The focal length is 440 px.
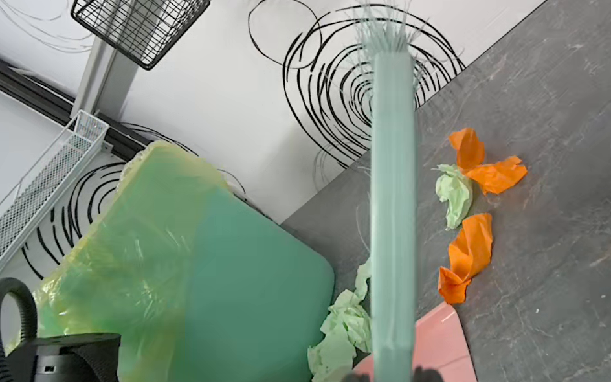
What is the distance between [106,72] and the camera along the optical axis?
783mm

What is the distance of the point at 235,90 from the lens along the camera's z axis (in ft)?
2.590

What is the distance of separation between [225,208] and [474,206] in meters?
0.279

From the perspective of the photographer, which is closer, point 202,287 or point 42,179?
point 202,287

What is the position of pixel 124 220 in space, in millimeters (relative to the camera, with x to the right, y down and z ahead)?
(-162, 23, 449)

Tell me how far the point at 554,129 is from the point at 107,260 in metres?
0.406

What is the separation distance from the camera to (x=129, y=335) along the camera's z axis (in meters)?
0.431

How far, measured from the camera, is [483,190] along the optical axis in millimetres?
383

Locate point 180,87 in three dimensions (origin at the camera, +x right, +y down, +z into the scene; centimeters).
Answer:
(-21.6, -17.8, 82.9)

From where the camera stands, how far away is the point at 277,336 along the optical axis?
49.8cm

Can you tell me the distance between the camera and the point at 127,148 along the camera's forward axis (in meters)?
0.939

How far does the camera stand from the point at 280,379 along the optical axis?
0.493 meters

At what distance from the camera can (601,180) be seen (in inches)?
10.70

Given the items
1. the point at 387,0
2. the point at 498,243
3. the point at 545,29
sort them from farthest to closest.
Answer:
the point at 387,0 → the point at 545,29 → the point at 498,243

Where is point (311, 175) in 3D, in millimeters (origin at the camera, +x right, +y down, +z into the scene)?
(19, -31, 887)

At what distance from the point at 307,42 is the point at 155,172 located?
11.96 inches

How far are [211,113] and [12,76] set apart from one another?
1.150ft

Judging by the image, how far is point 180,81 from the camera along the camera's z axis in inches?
32.19

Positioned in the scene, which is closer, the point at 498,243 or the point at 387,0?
the point at 498,243

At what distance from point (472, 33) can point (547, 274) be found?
37.9 centimetres

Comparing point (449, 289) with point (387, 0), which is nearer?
point (449, 289)

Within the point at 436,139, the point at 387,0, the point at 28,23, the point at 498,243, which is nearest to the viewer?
the point at 498,243

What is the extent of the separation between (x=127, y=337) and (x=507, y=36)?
19.45 inches
